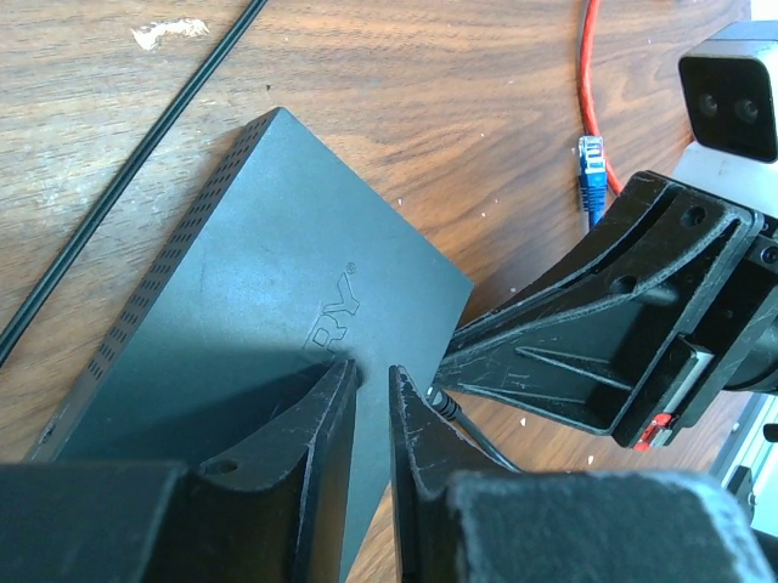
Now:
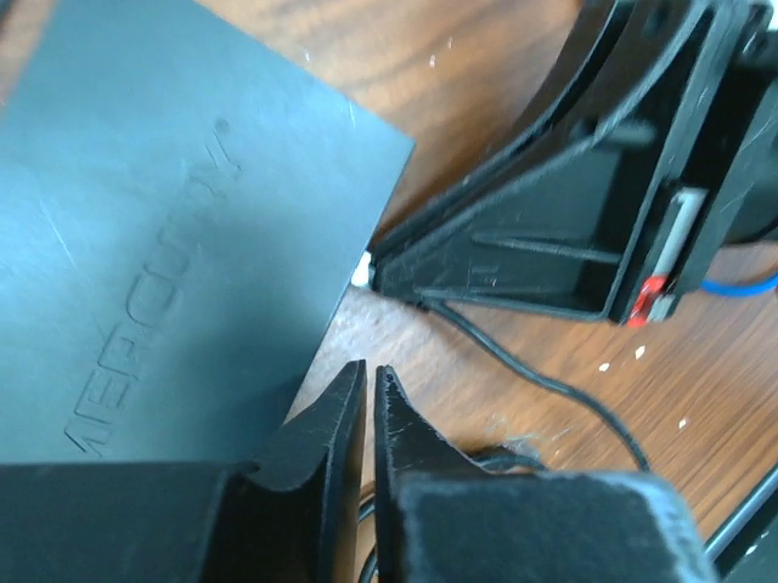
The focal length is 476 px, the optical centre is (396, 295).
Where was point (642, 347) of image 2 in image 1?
[592, 455]
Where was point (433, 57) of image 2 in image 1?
[484, 211]
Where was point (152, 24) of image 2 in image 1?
[324, 180]
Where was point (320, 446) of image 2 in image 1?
on the gripper
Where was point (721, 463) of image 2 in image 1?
hidden
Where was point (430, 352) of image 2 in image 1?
hidden
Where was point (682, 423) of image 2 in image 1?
hidden
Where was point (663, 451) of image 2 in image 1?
hidden
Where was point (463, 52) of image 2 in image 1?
[504, 209]
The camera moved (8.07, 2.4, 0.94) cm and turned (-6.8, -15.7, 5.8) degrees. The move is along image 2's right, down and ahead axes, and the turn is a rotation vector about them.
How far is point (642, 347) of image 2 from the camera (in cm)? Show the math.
In image 1: (592, 455)
Lens distortion: small
Corrected for the turn = (592, 455) rotated by (6.8, 15.7, -5.8) degrees = (774, 386)
Shift in x = 774 − 642 = 132 px
Pixels from centre = 774 − 396 = 378 px
Depth = (focal length × move right − pixels from centre × move ahead) ÷ shift = (476 × 8.07 − 378 × 0.94) ÷ 132 = (3841.32 − 355.32) ÷ 132 = 3486 ÷ 132 = 26.4 cm
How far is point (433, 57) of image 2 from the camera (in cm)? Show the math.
In image 1: (484, 211)
Lens distortion: small
Corrected for the turn = (484, 211) rotated by (6.8, 15.7, -5.8) degrees = (622, 123)
Shift in x = 622 − 433 = 189 px
Pixels from centre = 622 − 396 = 226 px
Depth = (focal length × move right − pixels from centre × move ahead) ÷ shift = (476 × 8.07 − 226 × 0.94) ÷ 189 = (3841.32 − 212.44) ÷ 189 = 3628.88 ÷ 189 = 19.2 cm
